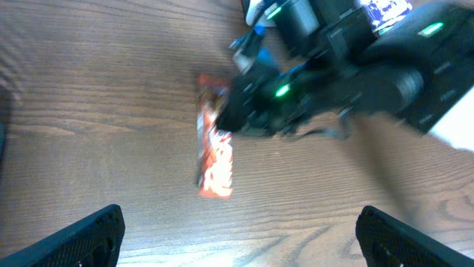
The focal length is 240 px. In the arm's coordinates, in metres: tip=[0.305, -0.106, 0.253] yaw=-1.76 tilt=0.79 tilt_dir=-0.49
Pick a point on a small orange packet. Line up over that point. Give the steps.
Small orange packet: pixel (215, 147)
Where the gripper would land: (184, 209)
Error right in the picture ≈ 0.039 m
Error up in the picture ≈ 0.091 m
Picture right, in the arm's axes = (cos(yaw), sin(yaw)) = (cos(-1.76), sin(-1.76)) = (-0.188, -0.982)
Picture up, in the arm's axes = (-sin(yaw), cos(yaw)) = (0.982, -0.188)
Move = error right · picture right + error up · picture up = 0.039 · (-0.188, -0.982) + 0.091 · (0.982, -0.188) = (0.082, -0.055) m
Target = tip + move = (0.305, -0.106) + (0.082, -0.055) = (0.387, -0.161) m
Distance to move = √(0.082² + (-0.055)²) = 0.099 m
Already lined up (within 0.02 m)? 0.099 ≥ 0.02, so no
